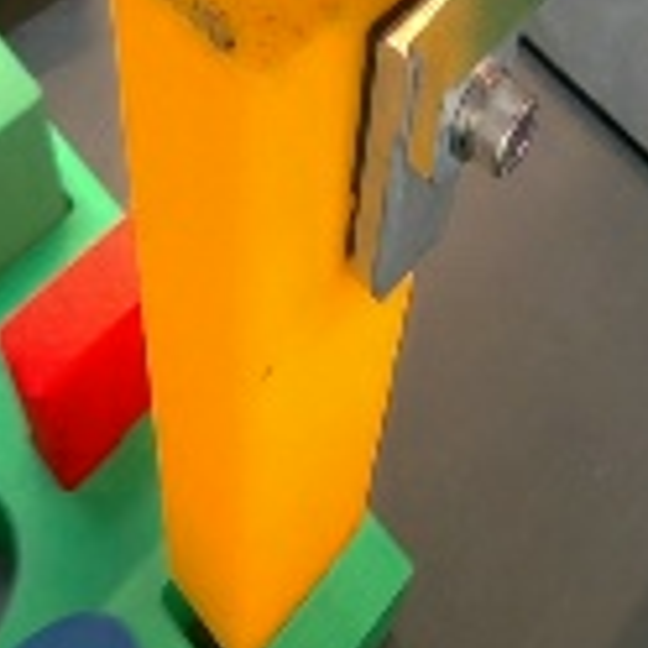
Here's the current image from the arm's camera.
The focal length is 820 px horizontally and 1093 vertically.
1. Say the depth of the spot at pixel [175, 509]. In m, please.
It's about 0.200 m away.
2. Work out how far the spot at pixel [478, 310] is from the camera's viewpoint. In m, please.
Close to 0.388 m.
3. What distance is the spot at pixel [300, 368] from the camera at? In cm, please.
It's about 15.5 cm away.
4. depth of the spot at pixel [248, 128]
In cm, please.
Roughly 11.0 cm.
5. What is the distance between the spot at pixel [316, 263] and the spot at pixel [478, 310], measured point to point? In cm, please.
Somewhere around 25.7 cm.
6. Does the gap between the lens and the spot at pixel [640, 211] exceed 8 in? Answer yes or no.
Yes.
